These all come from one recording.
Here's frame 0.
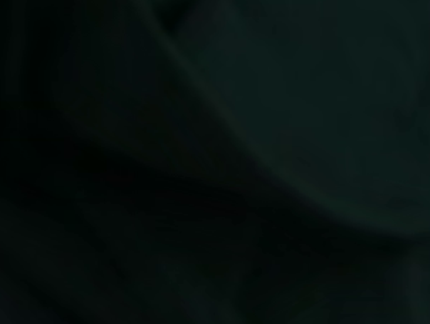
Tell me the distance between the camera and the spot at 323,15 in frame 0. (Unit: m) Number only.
0.271
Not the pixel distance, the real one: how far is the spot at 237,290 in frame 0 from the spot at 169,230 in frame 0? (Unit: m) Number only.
0.022
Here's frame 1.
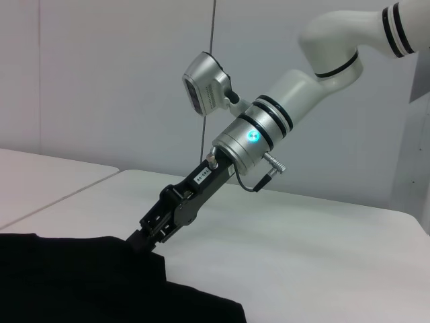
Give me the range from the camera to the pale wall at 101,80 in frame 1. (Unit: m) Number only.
0.896
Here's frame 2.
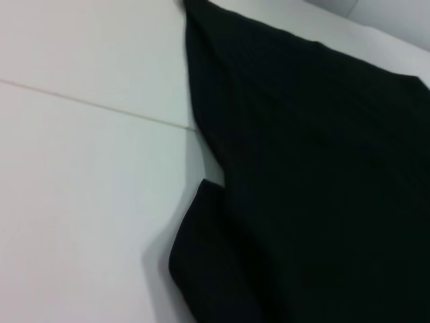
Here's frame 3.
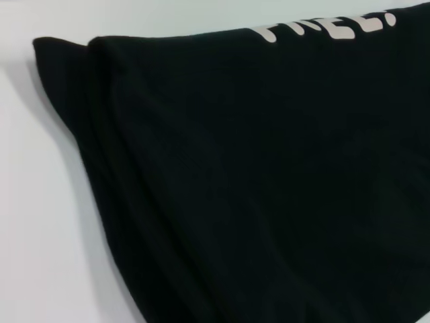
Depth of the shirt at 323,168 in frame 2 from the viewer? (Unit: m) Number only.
0.420
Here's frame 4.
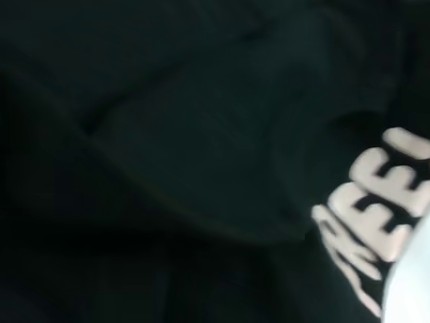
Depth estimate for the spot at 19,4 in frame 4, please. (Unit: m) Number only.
0.243
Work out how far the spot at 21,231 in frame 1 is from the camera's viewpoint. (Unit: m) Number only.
0.538
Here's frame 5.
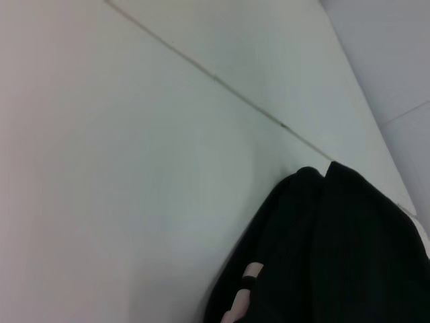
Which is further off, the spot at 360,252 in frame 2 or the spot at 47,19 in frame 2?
spot at 47,19 in frame 2
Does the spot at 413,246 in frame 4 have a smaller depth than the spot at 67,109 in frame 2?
No.
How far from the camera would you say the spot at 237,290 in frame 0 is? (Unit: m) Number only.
0.202
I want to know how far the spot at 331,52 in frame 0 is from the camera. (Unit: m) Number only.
0.264
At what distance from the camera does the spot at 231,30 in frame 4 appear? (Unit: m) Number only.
0.346
